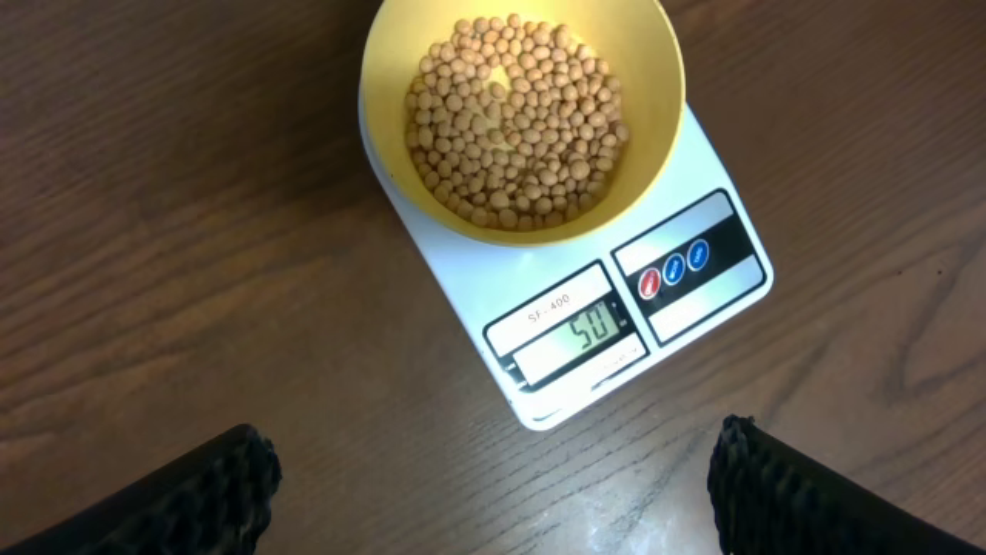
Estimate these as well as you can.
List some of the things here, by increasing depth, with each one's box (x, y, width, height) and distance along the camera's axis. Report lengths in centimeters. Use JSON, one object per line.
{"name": "yellow bowl", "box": [361, 0, 325, 247], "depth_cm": 20.8}
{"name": "white digital kitchen scale", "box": [359, 97, 414, 333], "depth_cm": 24.4}

